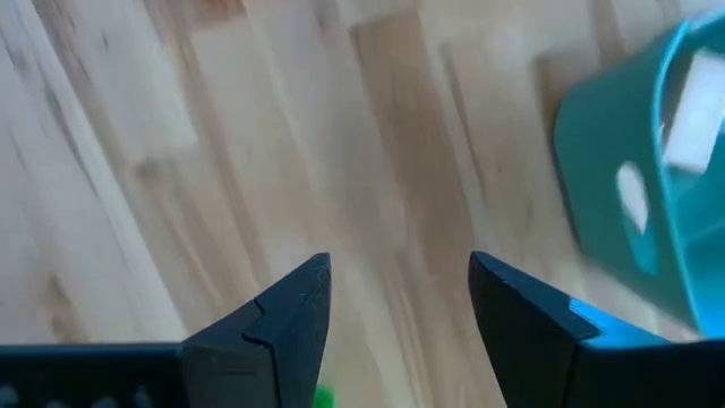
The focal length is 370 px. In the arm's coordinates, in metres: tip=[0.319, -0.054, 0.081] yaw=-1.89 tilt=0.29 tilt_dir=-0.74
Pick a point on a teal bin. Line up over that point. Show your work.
Teal bin: at (665, 261)
Going straight down, the gripper lands at: (368, 224)
Gap right in the picture ≈ 0.112 m
Gap up in the picture ≈ -0.007 m
Picture right, in the arm's axes = (cos(yaw), sin(yaw)) = (cos(-1.89), sin(-1.89)) = (-0.314, -0.949)
Picture up, in the arm's axes = (-sin(yaw), cos(yaw)) = (0.949, -0.314)
Move = gap right · picture right + gap up · picture up = 0.112 · (-0.314, -0.949) + (-0.007) · (0.949, -0.314) = (-0.042, -0.104) m
Goal = tip + move = (0.319, -0.054) + (-0.042, -0.104) = (0.277, -0.158) m
Distance to move = √((-0.042)² + (-0.104)²) = 0.112 m
Lined up already (within 0.02 m)? 0.112 ≥ 0.02, so no
